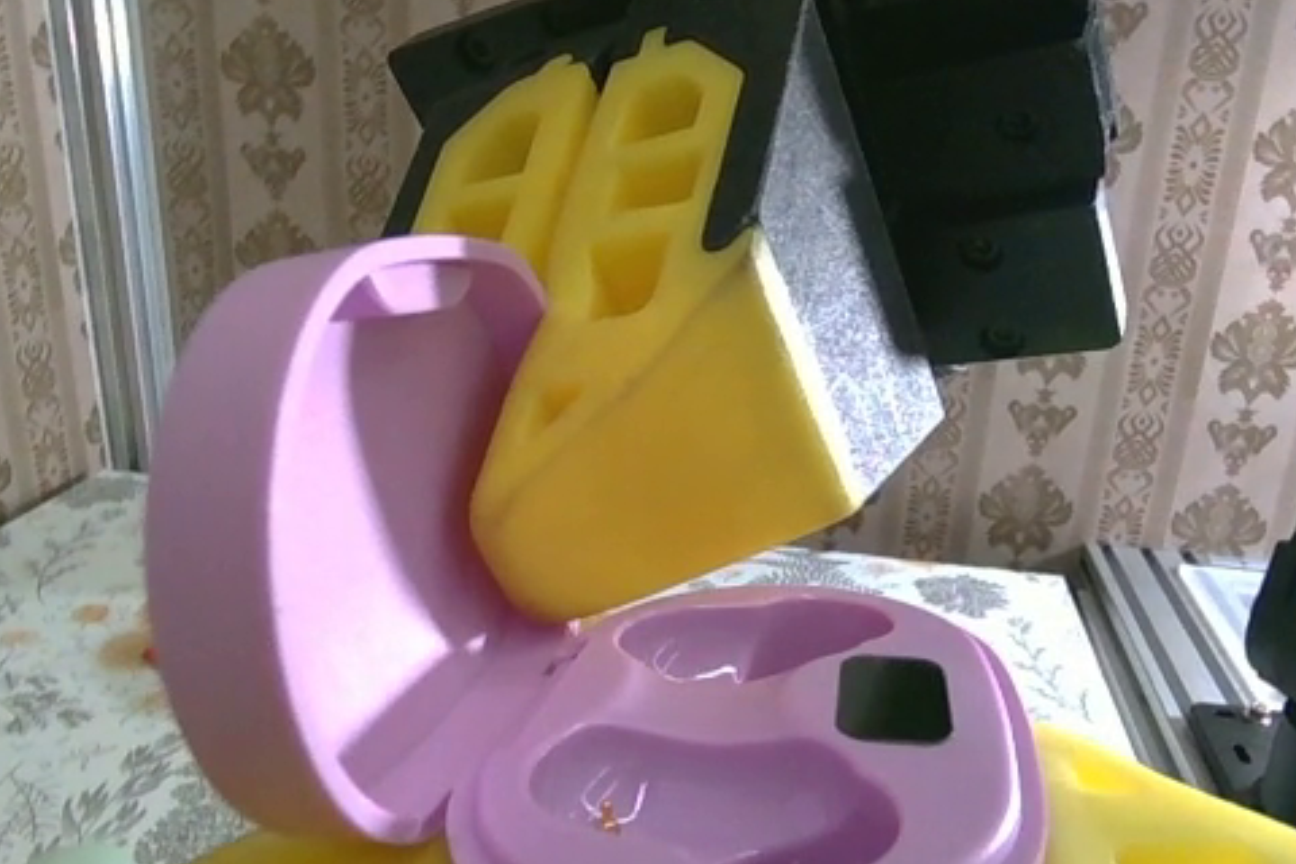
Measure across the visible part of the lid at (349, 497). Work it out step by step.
True size ≈ 3.8 cm
Edges: (327, 253), (380, 839)
Size in the image = √((380 - 327)² + (839 - 253)²) = 588 px
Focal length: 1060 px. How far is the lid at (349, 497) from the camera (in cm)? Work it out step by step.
Depth = focal length × true size / size in the image = 1060 × 3.8 / 588 = 6.9 cm
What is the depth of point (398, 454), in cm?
8.2
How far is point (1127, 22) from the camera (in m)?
0.665
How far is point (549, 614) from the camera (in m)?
0.099
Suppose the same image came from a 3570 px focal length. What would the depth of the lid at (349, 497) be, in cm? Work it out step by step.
Depth = focal length × true size / size in the image = 3570 × 3.8 / 588 = 23.1 cm
